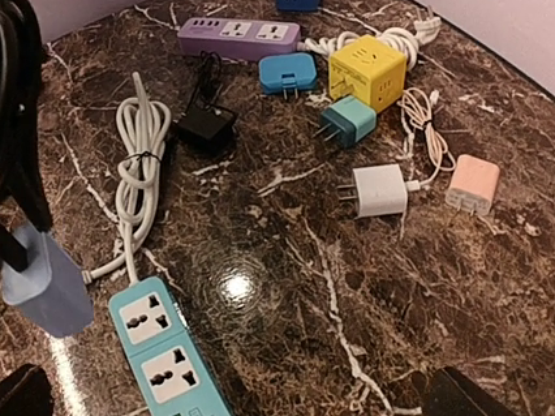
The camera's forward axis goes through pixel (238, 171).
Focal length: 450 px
- Suppose the camera sits at the origin with axes x right, y down, z forward. Where, in cm, is the yellow cube adapter?
= (12.7, -10.0, 41.7)
- the fingertips are the origin. camera axes are x right, y down, z forward. where is the light blue plug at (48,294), in cm?
= (-8.3, 0.1, 8.5)
